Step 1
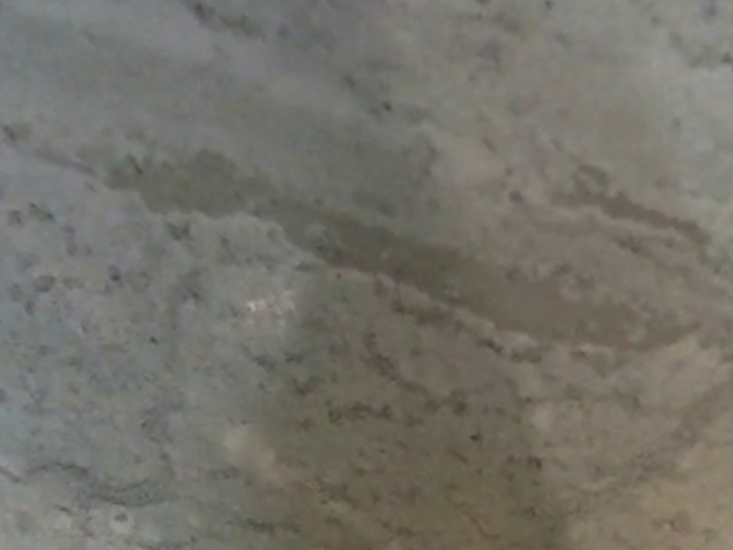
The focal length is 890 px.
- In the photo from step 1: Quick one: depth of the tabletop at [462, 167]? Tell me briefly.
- Maybe 2.7 inches.
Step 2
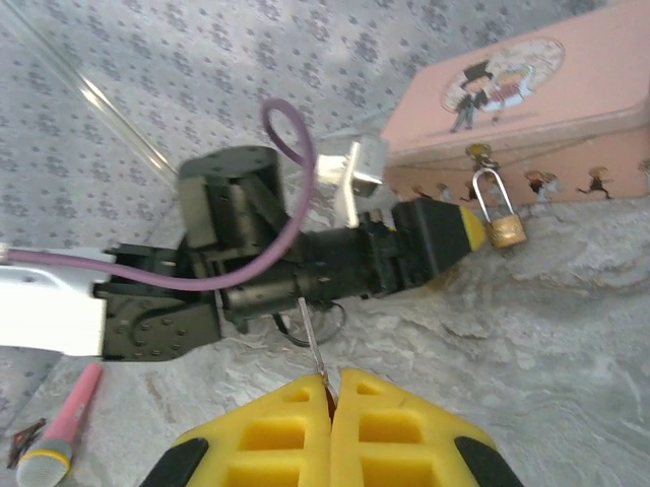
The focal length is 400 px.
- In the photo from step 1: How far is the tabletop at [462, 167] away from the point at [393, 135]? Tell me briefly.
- That's roughly 0.2 inches.
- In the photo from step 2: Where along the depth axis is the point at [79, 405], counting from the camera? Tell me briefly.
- Estimated at 21.2 inches.
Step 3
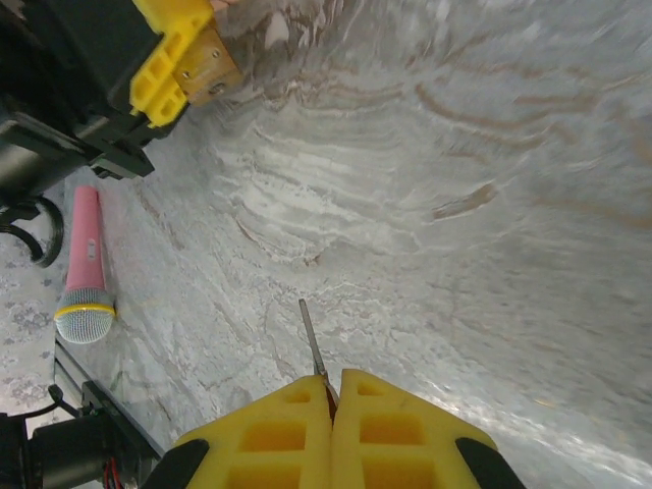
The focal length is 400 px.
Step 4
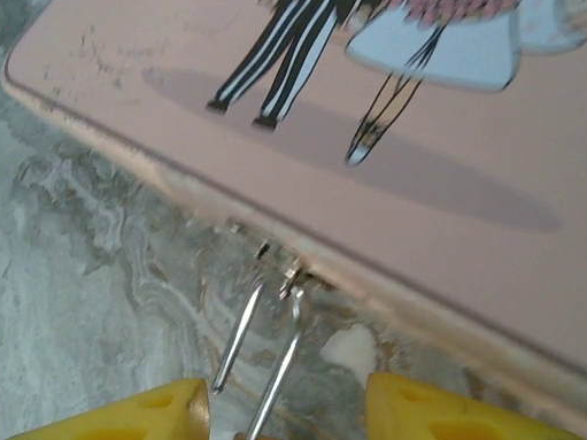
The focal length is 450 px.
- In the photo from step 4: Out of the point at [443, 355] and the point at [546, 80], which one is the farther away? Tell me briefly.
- The point at [443, 355].
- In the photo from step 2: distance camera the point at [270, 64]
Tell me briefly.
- Looks like 28.1 inches.
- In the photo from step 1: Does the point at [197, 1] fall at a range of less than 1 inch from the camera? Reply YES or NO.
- NO
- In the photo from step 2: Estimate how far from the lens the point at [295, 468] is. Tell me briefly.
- That's 2.3 inches.
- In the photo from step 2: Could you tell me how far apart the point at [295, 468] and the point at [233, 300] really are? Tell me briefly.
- 8.6 inches or so.
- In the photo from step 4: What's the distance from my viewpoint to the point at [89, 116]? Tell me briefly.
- About 4.8 inches.
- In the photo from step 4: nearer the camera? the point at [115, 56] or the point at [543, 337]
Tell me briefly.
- The point at [543, 337] is closest.
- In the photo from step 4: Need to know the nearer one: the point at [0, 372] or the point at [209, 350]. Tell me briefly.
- Going with the point at [209, 350].
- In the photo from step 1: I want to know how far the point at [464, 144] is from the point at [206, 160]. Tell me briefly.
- roughly 0.8 inches
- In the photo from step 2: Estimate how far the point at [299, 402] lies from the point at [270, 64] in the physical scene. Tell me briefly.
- I get 29.0 inches.
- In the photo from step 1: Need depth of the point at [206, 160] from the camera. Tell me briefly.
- The point at [206, 160] sits about 2.9 inches away.
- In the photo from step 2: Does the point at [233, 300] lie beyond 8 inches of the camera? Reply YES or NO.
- YES
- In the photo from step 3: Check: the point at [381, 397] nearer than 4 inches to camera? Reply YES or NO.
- YES
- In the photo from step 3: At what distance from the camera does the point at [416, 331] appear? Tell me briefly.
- I'd say 5.9 inches.
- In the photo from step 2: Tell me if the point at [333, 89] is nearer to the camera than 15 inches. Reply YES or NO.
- NO
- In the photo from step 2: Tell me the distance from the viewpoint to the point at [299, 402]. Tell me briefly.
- 3.0 inches or so.
